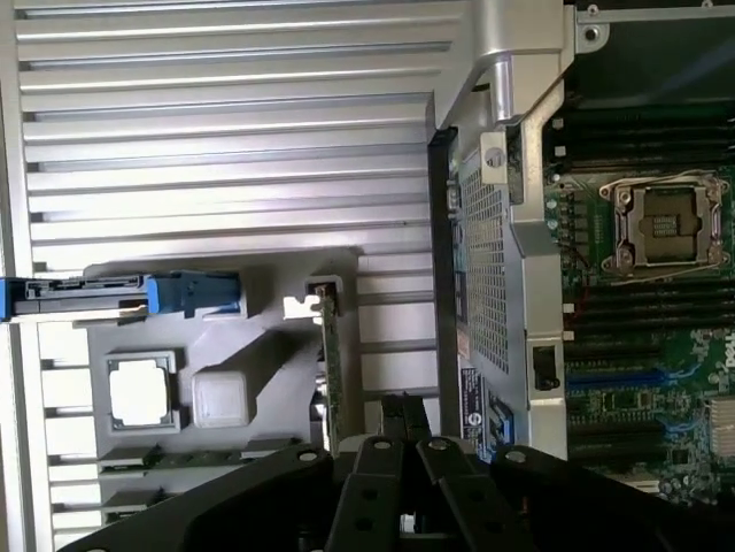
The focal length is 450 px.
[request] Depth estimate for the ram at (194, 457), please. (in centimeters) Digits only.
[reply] 35.3
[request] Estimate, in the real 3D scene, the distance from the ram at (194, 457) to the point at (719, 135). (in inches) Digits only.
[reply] 18.7
